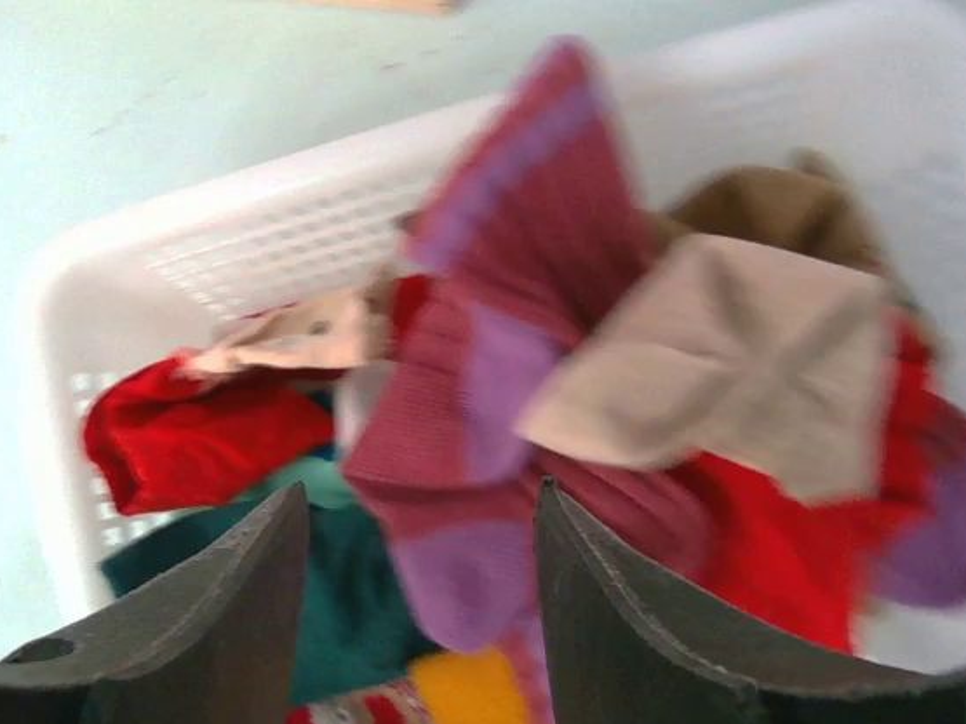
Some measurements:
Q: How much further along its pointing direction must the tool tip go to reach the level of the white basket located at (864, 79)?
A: About 15cm.
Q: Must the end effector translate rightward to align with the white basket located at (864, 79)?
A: Yes.
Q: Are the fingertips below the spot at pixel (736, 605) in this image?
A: No.
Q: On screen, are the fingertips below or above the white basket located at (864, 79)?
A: Below.
